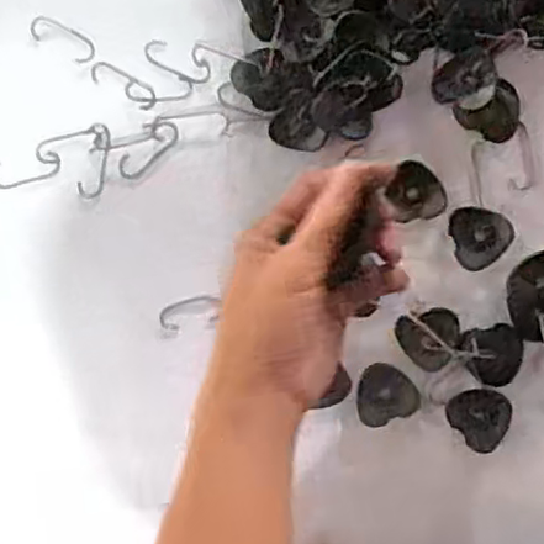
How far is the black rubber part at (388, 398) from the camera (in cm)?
49.0
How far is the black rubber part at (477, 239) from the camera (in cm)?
47.9
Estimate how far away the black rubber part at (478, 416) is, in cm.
48.0
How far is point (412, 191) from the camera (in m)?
0.486
